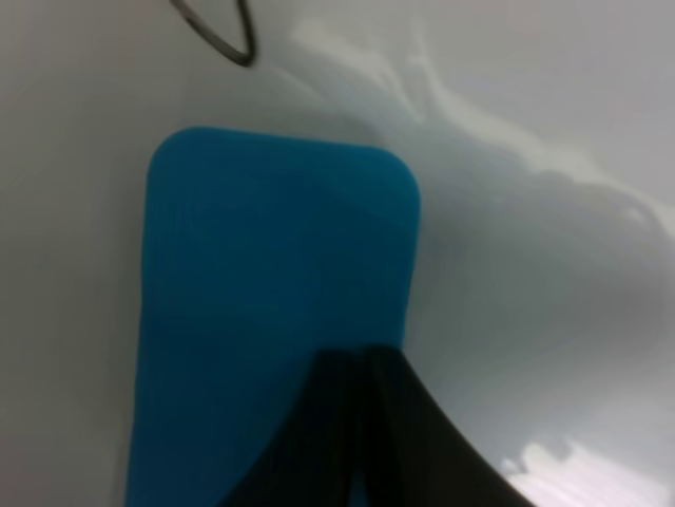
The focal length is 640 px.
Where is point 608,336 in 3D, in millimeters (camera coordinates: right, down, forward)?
(59, 18, 144)

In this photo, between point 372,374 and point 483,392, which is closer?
point 372,374

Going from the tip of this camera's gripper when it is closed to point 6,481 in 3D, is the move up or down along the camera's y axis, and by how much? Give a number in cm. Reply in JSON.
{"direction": "down", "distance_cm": 2.4}

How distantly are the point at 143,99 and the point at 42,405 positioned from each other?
7.5 cm

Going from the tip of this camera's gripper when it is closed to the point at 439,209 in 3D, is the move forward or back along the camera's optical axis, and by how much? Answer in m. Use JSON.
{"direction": "forward", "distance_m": 0.023}

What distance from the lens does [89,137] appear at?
0.487 ft

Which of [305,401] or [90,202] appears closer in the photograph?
[305,401]

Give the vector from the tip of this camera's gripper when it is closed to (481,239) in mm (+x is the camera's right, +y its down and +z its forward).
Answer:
(29, -33, 23)

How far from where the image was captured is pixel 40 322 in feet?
0.50

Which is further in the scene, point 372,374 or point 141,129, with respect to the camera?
point 141,129

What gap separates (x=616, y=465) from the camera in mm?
146

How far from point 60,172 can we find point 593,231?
0.396 feet

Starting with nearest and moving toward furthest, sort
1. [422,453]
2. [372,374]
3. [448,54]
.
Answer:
[422,453] < [372,374] < [448,54]

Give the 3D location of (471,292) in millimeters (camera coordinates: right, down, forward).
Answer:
(30, 8, 145)

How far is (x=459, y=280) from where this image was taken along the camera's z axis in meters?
0.14

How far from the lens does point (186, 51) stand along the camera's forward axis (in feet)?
0.48

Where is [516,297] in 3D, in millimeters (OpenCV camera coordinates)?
(39, 10, 144)

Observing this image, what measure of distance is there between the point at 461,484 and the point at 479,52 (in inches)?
3.81

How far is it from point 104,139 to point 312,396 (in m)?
0.09

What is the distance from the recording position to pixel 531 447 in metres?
0.15

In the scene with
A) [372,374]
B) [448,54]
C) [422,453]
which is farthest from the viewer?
[448,54]

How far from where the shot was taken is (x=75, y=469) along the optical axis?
0.505 ft

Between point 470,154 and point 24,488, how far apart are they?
13.1 centimetres

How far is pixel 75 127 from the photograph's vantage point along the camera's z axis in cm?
14.8

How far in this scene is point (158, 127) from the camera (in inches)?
5.80

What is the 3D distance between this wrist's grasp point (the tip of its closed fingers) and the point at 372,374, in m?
0.02
